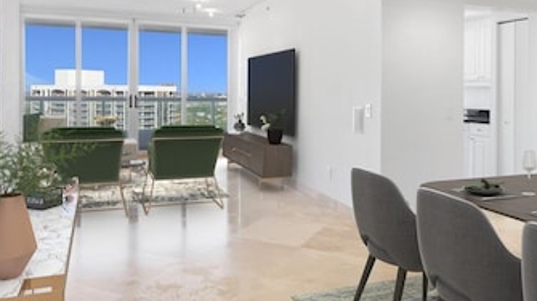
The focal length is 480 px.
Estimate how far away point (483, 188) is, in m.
2.654
